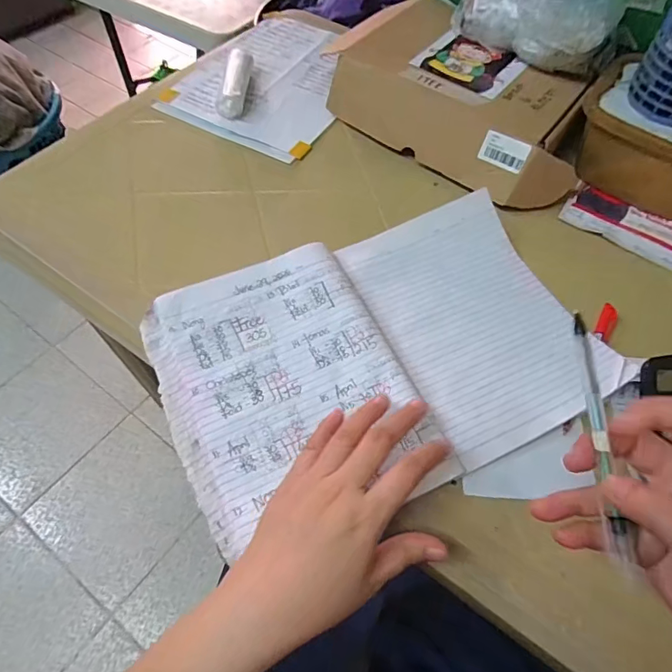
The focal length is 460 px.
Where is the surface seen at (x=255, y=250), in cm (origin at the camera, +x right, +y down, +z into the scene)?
(-8.6, -9.1, 49.3)

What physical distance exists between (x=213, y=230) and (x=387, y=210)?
0.197 m

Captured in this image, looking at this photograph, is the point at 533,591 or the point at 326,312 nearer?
the point at 533,591

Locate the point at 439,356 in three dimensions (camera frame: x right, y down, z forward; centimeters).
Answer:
(9.5, 1.9, 42.7)

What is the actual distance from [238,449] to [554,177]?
434 millimetres

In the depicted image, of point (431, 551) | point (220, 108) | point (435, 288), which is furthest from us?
point (220, 108)

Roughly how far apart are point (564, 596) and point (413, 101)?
500 millimetres

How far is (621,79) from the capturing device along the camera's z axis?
0.513 m

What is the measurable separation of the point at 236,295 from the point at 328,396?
12.8 centimetres

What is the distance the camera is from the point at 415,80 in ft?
1.710

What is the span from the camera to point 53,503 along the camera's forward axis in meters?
0.987

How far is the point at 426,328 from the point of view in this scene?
1.446 feet

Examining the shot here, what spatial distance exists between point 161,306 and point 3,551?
2.806 feet

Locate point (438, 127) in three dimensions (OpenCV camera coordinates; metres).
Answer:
(0.117, -0.236, 0.527)

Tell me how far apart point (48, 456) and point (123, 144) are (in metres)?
0.797

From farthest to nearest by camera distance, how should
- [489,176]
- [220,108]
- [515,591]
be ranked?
[220,108]
[489,176]
[515,591]

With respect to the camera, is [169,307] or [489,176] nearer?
[169,307]

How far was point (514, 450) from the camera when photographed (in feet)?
1.231

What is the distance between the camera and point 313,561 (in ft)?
0.898

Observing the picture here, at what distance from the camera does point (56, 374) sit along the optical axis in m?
1.150

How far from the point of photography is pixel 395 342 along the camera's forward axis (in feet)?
1.406

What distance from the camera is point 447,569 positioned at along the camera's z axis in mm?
346

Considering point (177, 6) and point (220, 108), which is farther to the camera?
point (177, 6)
